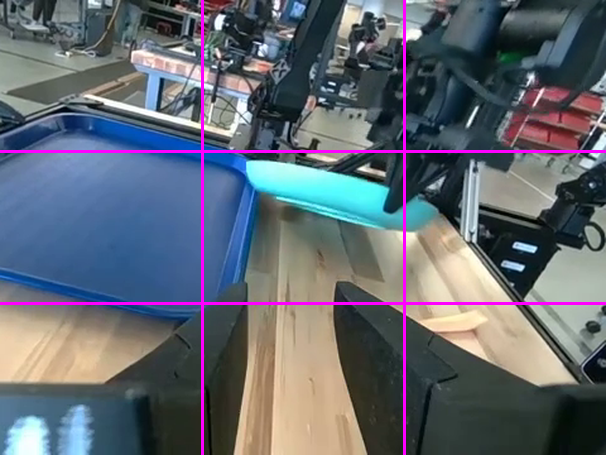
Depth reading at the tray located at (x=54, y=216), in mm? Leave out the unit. 443
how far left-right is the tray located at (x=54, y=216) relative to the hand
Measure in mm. left by 233
